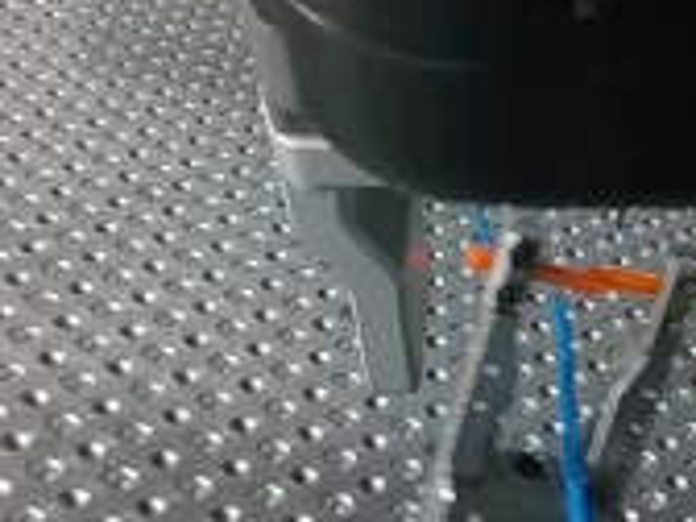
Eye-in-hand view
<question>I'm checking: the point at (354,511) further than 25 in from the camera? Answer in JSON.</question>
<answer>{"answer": false}</answer>
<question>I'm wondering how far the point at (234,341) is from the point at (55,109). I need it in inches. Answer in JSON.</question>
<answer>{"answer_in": 6.7}</answer>
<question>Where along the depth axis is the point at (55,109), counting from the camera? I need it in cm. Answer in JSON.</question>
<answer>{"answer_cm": 54.9}</answer>
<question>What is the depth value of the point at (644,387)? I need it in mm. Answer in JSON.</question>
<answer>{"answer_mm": 189}</answer>
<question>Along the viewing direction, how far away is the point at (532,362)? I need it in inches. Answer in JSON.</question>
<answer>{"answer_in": 17.5}</answer>
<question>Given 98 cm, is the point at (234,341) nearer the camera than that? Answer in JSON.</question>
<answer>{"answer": true}</answer>
